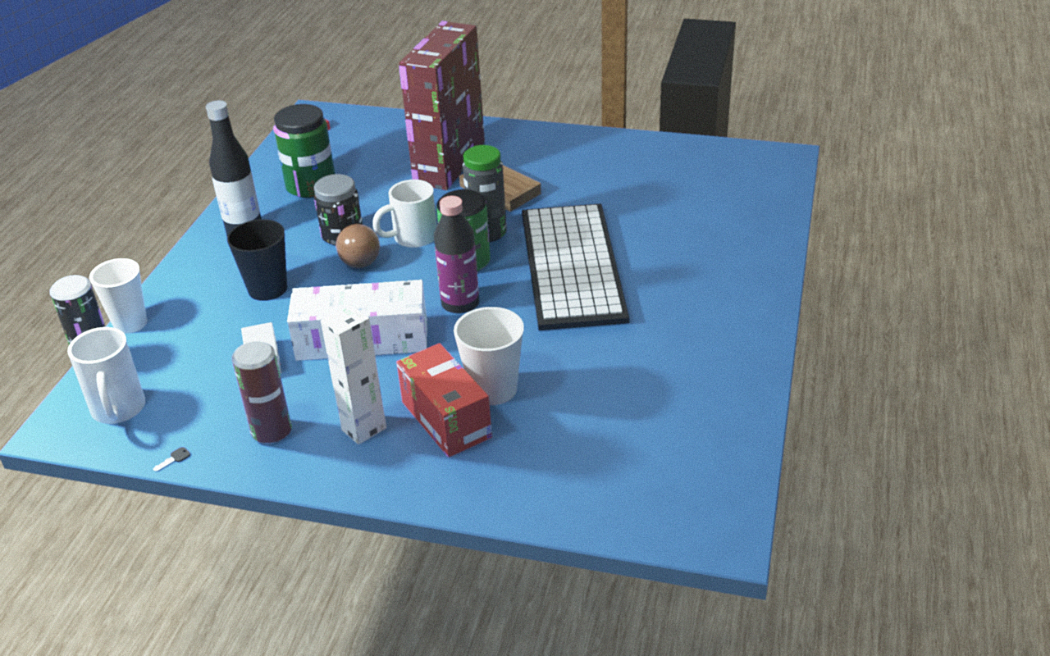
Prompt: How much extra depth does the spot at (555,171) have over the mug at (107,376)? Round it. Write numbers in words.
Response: Fifty centimetres

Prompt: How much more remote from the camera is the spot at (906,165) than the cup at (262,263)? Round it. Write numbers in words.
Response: One hundred seventy centimetres

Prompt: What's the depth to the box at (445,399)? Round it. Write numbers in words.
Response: One hundred forty-four centimetres

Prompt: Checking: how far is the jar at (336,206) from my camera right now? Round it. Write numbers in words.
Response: One hundred seventy-nine centimetres

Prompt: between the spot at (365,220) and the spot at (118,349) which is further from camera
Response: The spot at (365,220)

